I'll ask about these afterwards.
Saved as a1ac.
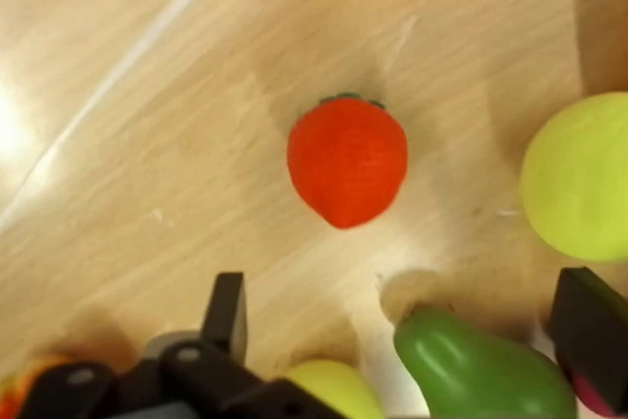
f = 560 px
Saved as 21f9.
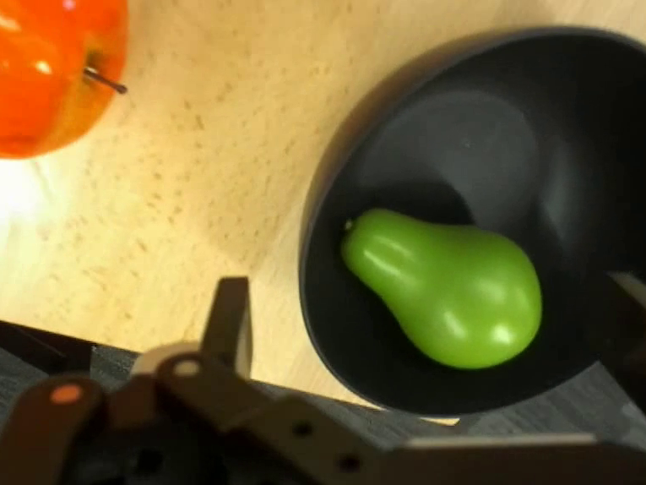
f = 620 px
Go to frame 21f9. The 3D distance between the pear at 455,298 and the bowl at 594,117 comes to 10.0 centimeters.
